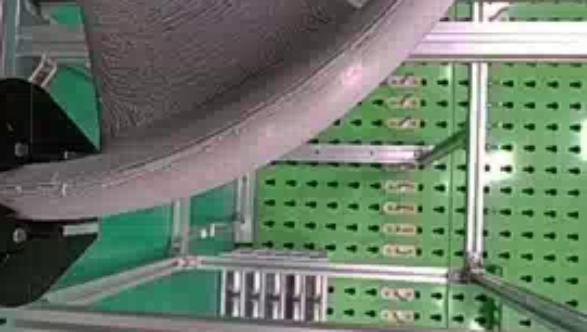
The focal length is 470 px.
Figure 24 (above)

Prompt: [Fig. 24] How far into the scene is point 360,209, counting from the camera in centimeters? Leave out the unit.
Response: 110.6

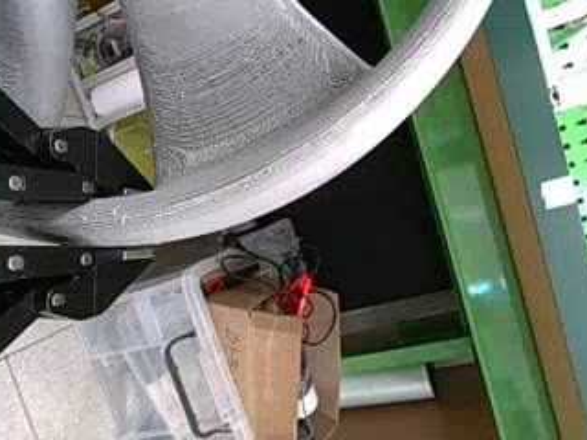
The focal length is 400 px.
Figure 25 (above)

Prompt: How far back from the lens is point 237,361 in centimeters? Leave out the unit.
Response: 74.3

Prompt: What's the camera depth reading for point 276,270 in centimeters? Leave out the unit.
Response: 91.9

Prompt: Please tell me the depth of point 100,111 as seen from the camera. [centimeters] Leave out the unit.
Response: 98.7

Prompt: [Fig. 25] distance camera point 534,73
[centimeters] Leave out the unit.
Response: 26.7

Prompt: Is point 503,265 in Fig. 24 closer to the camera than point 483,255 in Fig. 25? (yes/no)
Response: No

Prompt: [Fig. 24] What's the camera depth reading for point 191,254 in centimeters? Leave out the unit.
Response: 67.4

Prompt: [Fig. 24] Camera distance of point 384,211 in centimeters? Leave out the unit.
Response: 110.0

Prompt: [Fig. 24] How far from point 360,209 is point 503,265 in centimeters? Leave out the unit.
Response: 34.8

